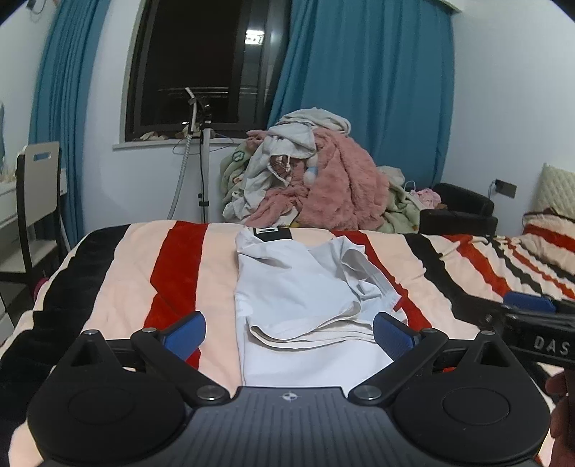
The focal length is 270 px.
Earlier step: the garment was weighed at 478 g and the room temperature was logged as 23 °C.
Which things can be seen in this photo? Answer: Bed, striped cover, white garment, clothes pile, curtains, window, chair, gripper
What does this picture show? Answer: A black gripper with blue tips is in front of a white garment lying on a striped bed, with a pile of clothes, a window and teal curtains behind.
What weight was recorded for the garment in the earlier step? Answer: The garment's recorded weight was 478 g.
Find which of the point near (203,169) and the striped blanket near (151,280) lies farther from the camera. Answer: The point near (203,169)
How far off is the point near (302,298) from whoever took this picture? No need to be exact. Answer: About 0.4m
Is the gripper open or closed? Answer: Open
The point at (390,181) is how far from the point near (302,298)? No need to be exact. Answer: About 1.2m
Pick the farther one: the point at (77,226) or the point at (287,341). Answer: The point at (77,226)
